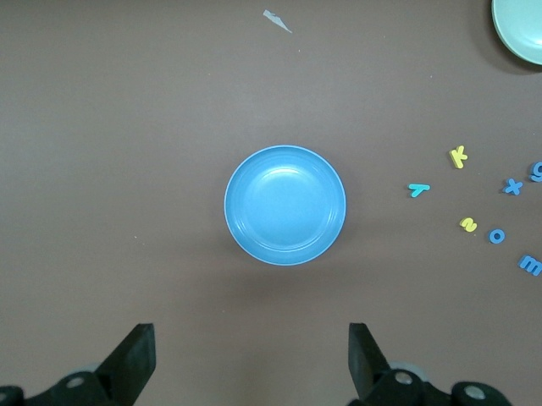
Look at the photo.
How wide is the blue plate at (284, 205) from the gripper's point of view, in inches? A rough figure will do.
roughly 8 inches

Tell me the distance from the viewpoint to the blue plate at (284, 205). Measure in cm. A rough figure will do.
roughly 55 centimeters

